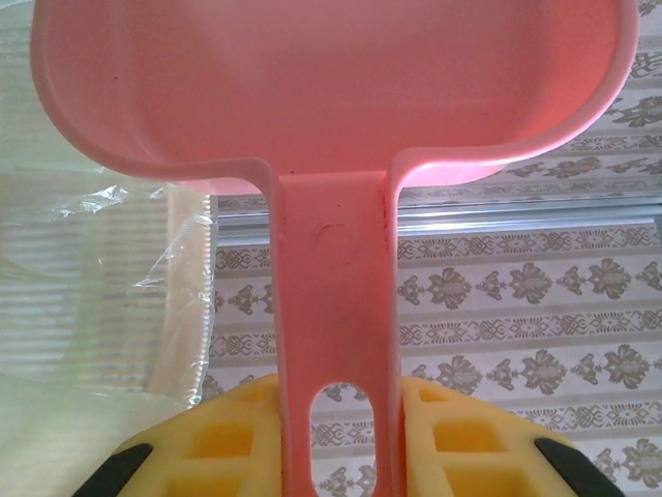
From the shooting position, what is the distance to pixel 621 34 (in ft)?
0.281

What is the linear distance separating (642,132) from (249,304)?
57.9 centimetres

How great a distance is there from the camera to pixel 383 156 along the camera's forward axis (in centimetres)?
11.2

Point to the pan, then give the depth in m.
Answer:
(331,93), 0.116 m

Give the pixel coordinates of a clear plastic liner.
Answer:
(83, 259)

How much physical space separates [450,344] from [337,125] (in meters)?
0.586

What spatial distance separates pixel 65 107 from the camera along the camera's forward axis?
3.46 inches

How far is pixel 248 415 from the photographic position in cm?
7.3

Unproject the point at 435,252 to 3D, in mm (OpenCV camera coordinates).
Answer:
(169, 5, 671)

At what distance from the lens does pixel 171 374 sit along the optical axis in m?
0.179

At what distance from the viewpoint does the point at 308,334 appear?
0.254 ft

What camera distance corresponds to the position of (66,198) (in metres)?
0.195

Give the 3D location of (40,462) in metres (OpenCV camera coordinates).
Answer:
(-0.106, 0.077, 0.144)

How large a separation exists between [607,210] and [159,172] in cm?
77.2

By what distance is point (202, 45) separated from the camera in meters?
0.118

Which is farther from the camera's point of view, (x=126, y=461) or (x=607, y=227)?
(x=607, y=227)

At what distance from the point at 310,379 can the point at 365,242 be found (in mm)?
28

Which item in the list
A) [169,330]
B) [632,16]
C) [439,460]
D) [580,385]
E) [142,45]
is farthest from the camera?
[580,385]

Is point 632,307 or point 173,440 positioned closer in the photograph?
point 173,440
